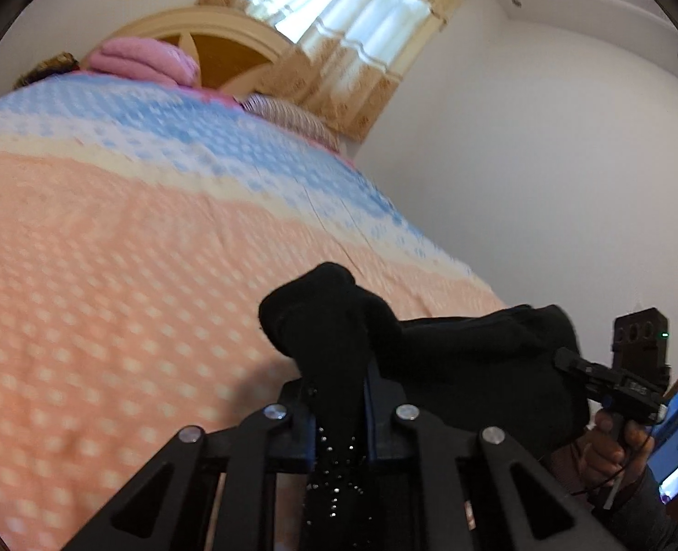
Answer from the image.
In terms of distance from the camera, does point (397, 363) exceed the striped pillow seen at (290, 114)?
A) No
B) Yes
A)
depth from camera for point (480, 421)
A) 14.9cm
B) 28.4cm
A)
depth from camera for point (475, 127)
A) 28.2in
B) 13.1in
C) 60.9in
C)
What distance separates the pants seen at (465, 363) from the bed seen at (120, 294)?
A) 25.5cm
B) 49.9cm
A)
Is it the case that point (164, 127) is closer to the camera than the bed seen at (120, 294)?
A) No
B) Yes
A)
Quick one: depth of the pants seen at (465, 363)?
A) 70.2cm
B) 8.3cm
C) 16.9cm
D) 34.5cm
C)
